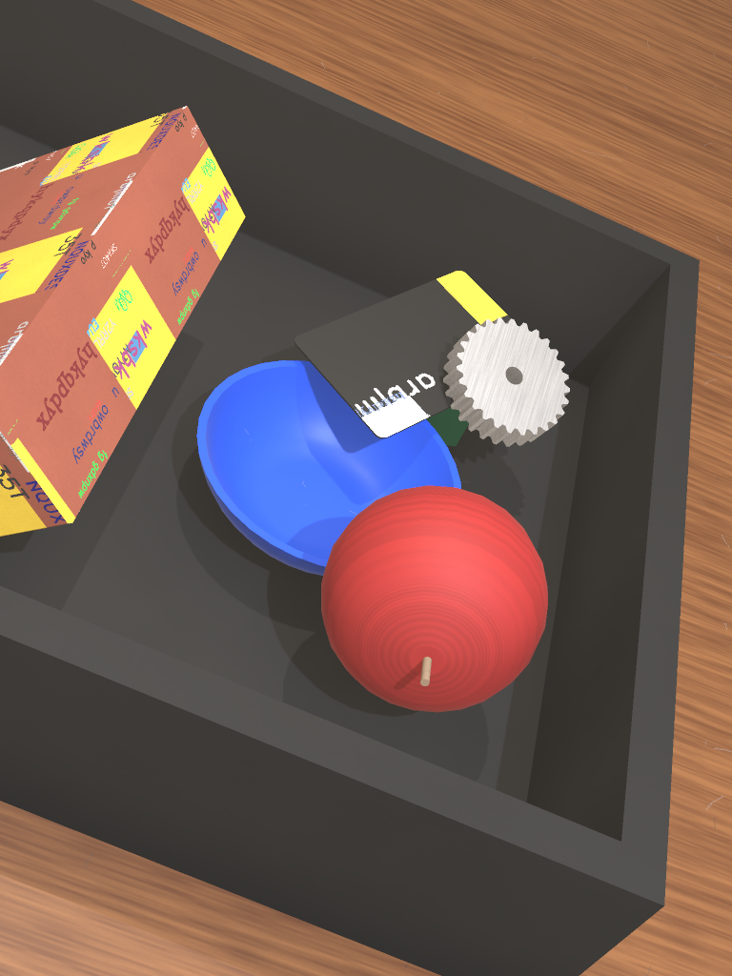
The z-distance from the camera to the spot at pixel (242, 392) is forty-five centimetres.
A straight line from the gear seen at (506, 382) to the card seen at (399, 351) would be four centimetres long.
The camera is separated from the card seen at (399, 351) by forty-seven centimetres.
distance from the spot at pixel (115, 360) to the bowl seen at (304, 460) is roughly eleven centimetres
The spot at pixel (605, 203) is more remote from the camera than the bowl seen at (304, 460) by twenty-two centimetres.
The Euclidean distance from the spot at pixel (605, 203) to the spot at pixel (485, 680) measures forty centimetres.
